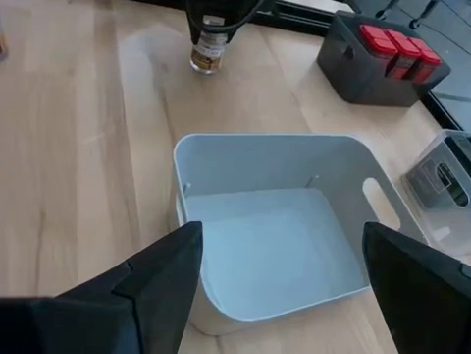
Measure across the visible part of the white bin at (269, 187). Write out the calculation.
Actual size ≈ 15.4 cm
Edges: (283, 134), (312, 305)
Apparent size = √((312 − 283)² + (305 − 134)²) = 173 px
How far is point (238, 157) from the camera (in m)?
0.284
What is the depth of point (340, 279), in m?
0.306
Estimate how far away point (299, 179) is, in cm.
34.4
